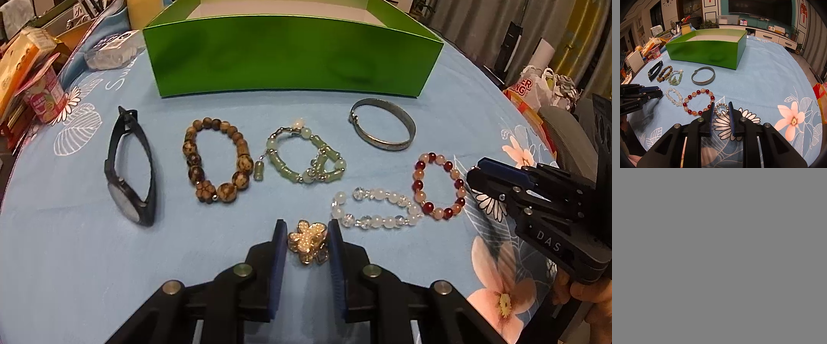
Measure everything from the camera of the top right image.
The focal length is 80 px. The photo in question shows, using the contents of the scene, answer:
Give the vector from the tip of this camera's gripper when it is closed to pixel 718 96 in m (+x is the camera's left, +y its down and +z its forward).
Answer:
(0.008, -0.013, 0.021)

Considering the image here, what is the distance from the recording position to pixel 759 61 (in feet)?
0.76

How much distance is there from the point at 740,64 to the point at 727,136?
18.3 centimetres

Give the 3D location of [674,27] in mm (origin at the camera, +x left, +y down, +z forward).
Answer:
(393, -464, 444)

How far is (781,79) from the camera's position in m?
0.17

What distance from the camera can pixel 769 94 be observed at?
14.5 centimetres

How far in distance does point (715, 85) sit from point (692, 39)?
13.19 inches

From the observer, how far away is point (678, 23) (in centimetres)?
41.7

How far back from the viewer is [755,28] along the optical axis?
1.32 m

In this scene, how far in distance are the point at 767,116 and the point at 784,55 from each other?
33.4 cm

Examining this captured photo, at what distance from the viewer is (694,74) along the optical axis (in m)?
0.20

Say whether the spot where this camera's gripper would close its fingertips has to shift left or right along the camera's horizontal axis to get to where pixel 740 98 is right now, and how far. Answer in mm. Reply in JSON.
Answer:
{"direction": "right", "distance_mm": 33}

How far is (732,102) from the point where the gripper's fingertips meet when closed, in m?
0.02

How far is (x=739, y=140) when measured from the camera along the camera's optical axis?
0.307ft

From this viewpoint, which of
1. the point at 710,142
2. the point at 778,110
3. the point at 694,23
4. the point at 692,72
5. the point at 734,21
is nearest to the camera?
the point at 710,142

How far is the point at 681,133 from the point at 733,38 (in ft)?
1.23

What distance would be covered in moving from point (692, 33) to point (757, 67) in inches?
14.03

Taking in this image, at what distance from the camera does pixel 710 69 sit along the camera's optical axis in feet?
0.68

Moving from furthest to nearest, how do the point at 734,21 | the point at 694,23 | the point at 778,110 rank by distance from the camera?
the point at 694,23 → the point at 734,21 → the point at 778,110

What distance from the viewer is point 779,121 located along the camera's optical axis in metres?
0.10

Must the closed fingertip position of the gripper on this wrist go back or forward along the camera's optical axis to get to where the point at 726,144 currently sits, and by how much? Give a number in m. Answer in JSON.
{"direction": "back", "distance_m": 0.038}

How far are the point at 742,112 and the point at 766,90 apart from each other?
76mm

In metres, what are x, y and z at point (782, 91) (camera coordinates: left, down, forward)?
(-0.141, 0.018, 0.148)

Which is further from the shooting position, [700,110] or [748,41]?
[748,41]

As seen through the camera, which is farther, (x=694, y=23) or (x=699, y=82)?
(x=694, y=23)

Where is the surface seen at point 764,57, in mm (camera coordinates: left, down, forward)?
(-154, -100, 252)

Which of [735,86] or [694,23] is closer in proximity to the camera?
[735,86]
